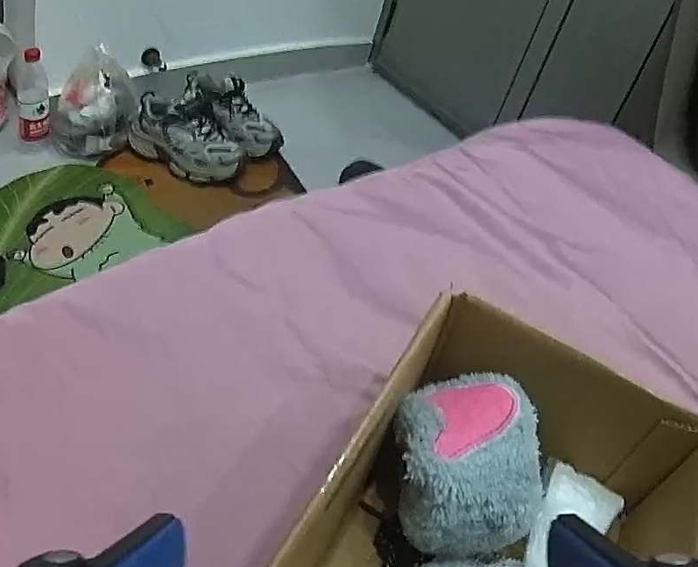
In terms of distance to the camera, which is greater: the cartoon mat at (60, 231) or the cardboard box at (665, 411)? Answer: the cartoon mat
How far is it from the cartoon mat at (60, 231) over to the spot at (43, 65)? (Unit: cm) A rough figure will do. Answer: 37 cm
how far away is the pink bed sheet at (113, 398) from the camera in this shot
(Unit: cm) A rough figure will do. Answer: 33 cm
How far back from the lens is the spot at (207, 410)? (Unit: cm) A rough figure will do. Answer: 34 cm
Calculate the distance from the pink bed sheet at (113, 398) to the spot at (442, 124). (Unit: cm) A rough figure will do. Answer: 138 cm
